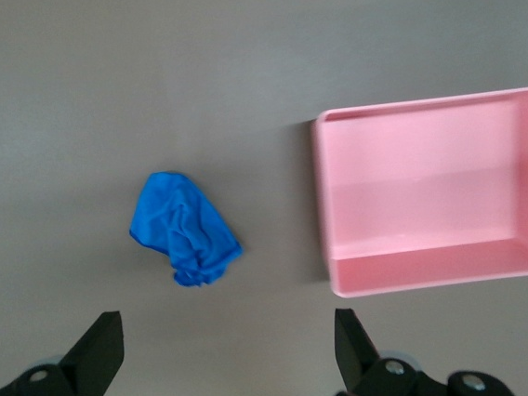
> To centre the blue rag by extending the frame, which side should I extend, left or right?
left
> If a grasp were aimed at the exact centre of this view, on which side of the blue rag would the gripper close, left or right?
right
